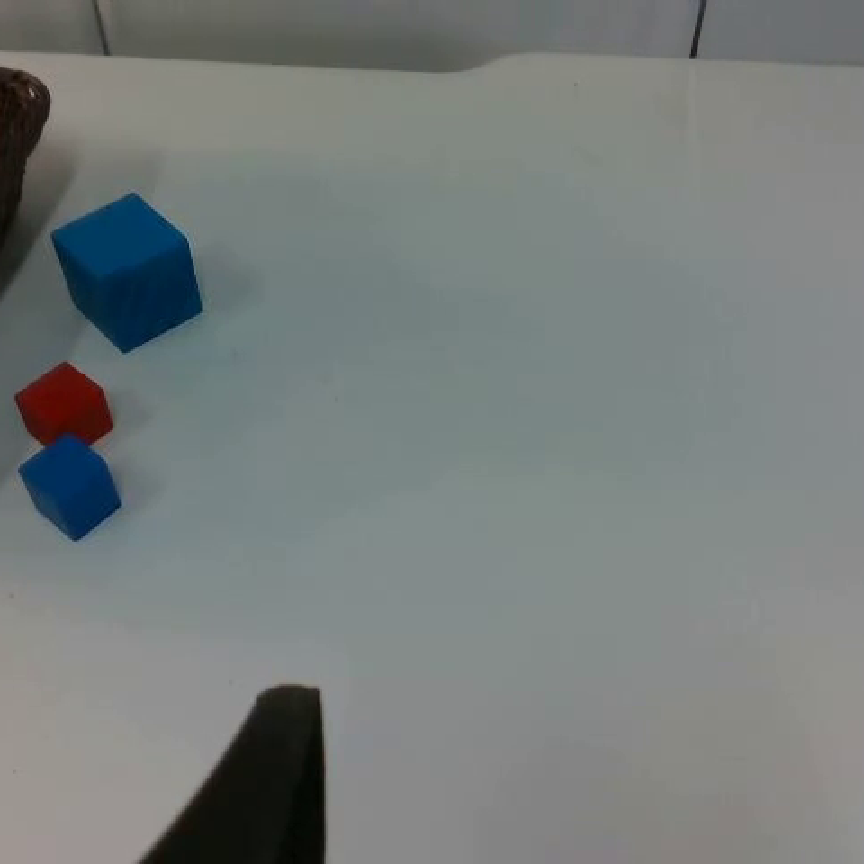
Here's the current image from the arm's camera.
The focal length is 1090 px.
<question>Of left or right, which half of the picture lacks the small blue cube at (126, 261)?
(1) left
(2) right</question>
<answer>2</answer>
<question>If the photo were mistakenly rotated 180 degrees and then flipped top-to-bottom, which side of centre would the small blue block at (67, 477) be on, left or right?
(1) right
(2) left</question>
<answer>1</answer>
<question>Was the camera aimed too far right to have the small blue block at (67, 477) centred?
(1) yes
(2) no</question>
<answer>1</answer>
